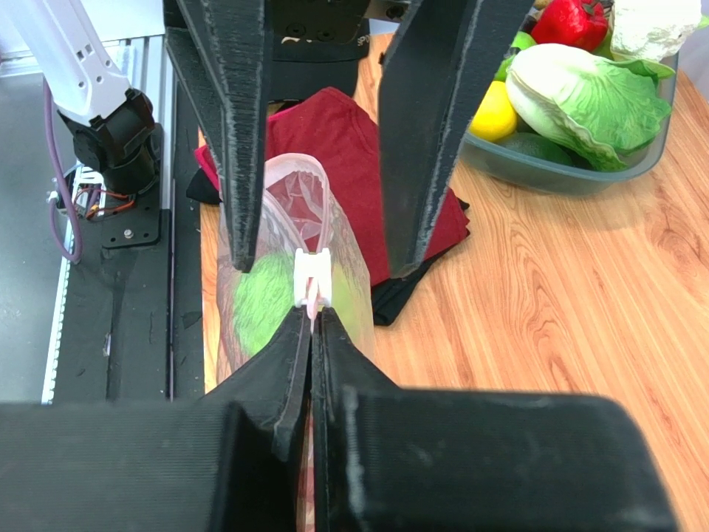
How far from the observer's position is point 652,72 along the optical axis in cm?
57.0

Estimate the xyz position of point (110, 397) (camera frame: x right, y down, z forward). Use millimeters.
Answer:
(-250, 135, 465)

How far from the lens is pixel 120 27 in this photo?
0.73m

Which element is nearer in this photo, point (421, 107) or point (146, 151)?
point (421, 107)

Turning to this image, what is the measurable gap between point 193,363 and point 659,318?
1.633 feet

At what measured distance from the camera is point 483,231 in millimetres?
582

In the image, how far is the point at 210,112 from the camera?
13.2cm

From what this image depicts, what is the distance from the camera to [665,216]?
1.972 ft

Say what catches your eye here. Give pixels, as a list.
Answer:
- white slider (313, 273)

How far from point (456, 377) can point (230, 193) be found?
422 mm

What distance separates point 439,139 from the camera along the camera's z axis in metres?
0.12

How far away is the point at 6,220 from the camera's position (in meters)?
0.56

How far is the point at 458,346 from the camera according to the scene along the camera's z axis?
511 mm

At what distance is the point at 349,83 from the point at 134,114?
32.3 centimetres

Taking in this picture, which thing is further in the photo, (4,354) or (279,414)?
(4,354)

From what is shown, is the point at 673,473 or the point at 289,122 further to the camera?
the point at 289,122

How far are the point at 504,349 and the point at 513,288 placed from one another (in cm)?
7.4

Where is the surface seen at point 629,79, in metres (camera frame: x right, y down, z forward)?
(0.302, -0.206, 0.551)
